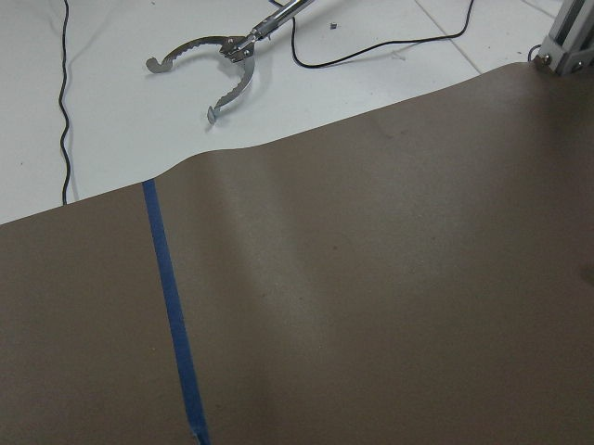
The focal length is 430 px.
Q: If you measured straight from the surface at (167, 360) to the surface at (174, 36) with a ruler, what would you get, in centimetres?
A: 51.9cm.
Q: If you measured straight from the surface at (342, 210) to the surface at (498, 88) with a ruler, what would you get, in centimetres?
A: 19.2cm.
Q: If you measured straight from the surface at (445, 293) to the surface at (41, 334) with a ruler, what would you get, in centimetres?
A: 27.8cm.
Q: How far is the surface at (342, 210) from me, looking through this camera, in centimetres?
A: 33.2cm.
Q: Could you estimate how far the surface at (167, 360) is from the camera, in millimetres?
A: 281mm.
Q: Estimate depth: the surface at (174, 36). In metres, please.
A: 0.636m.
